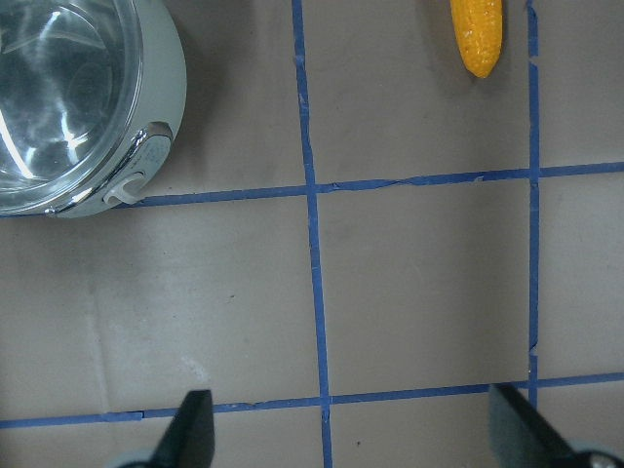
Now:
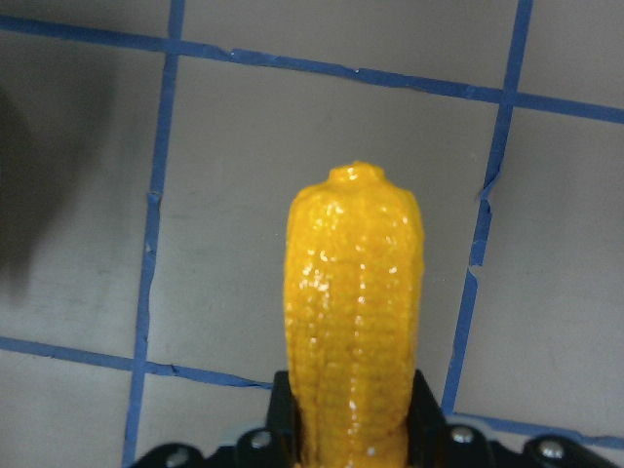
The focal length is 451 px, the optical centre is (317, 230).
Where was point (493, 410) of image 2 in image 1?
[566, 160]
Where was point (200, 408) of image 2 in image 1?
[360, 209]
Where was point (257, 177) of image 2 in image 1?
[370, 28]
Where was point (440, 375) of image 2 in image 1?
[524, 143]
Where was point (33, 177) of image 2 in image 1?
[209, 65]
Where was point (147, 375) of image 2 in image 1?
[318, 194]
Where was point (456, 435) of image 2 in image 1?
on the gripper
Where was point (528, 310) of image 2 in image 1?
[576, 81]
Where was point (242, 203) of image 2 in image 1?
[362, 49]
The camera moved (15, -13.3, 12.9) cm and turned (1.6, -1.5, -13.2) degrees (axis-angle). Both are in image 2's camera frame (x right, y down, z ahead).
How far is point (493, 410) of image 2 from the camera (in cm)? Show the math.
Same point in image 1: (566, 160)
Lens distortion: small
With the camera's turn undone = (566, 160) rotated by (-1.6, 1.5, 13.2) degrees = (589, 232)
Disparity in y = 232 - 410 = -178 px
Pixels from centre = 232 - 230 = 2 px
Depth = (focal length × move down - pixels from centre × move ahead) / disparity = (451 × (-13.3) - 2 × 12.9) / (-178) = (-5998.3 - 25.8) / (-178) = -6024.1 / (-178) = 33.8 cm
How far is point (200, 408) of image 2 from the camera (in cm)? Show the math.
Same point in image 1: (360, 209)
Lens distortion: small
With the camera's turn undone = (360, 209) rotated by (-1.6, 1.5, 13.2) degrees = (374, 233)
Disparity in y = 233 - 408 = -175 px
Pixels from centre = 233 - 230 = 3 px
Depth = (focal length × move down - pixels from centre × move ahead) / disparity = (451 × (-13.3) - 3 × 12.9) / (-175) = (-5998.3 - 38.7) / (-175) = -6037 / (-175) = 34.5 cm
